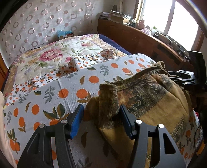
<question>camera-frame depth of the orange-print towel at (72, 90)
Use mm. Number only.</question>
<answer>143</answer>
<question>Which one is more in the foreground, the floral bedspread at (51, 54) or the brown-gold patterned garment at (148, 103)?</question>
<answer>brown-gold patterned garment</answer>
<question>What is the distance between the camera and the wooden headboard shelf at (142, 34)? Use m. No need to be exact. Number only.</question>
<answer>0.96</answer>
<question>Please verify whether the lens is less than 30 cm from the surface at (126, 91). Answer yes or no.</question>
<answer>Yes</answer>
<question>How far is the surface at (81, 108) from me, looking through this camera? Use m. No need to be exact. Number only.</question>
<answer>0.11</answer>
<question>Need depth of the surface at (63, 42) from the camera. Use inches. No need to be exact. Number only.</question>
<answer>32</answer>
